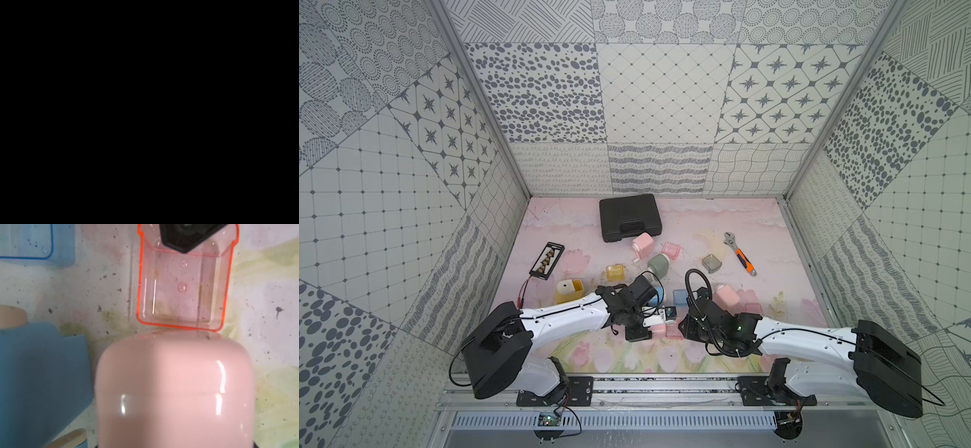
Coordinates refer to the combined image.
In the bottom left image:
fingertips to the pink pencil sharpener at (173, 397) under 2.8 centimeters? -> Nope
